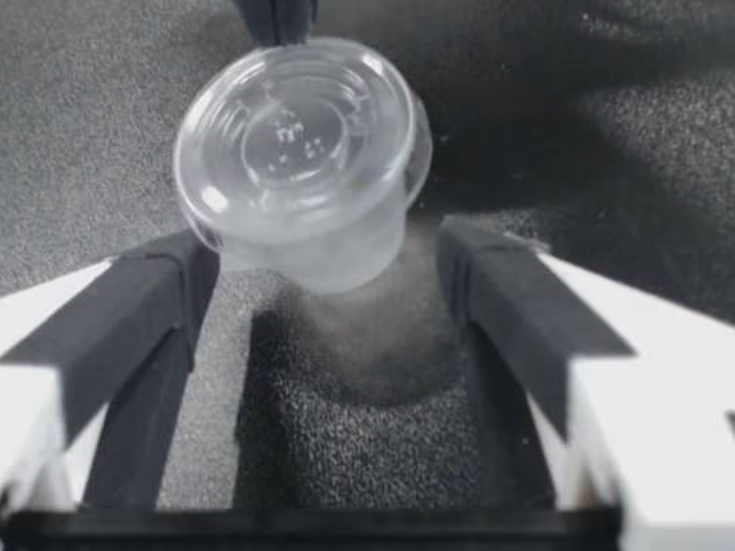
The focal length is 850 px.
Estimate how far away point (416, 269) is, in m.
0.164
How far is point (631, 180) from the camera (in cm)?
15.9
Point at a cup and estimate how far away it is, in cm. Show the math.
Position in the image: (299, 157)
Endpoints: (270, 269), (335, 37)
Apparent size = √((335 − 270)² + (269 − 37)²) = 241 px
True size ≈ 4.1 cm
Distance from the camera = focal length × true size / apparent size = 850 × 4.1 / 241 = 14.5 cm
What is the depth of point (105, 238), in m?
0.189
